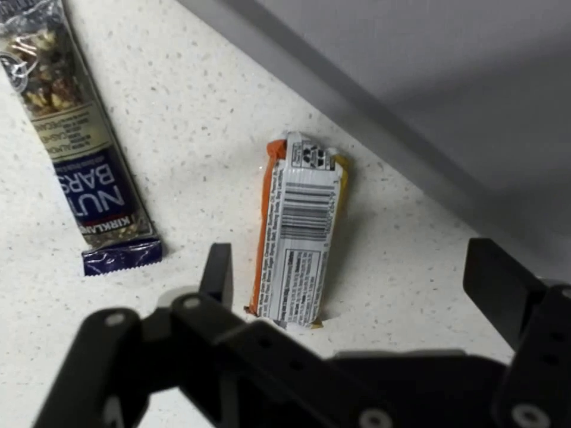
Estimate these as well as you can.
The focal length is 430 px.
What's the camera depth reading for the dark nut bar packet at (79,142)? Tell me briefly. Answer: Close to 214 millimeters.
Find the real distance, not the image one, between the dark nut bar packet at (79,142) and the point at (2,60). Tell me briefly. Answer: approx 49 millimeters
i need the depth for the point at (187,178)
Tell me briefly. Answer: Depth: 244 millimeters.
